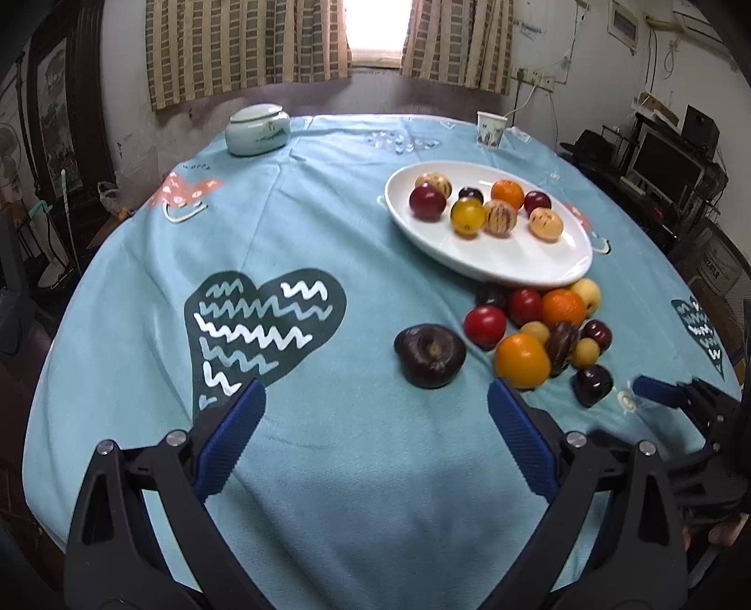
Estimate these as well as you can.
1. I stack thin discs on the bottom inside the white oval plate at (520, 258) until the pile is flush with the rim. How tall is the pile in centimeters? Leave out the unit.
2.9
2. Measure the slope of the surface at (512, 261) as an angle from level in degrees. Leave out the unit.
0
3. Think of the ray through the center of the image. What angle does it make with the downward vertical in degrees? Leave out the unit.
41
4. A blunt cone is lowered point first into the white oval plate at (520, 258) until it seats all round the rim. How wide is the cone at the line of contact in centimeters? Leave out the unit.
24.7
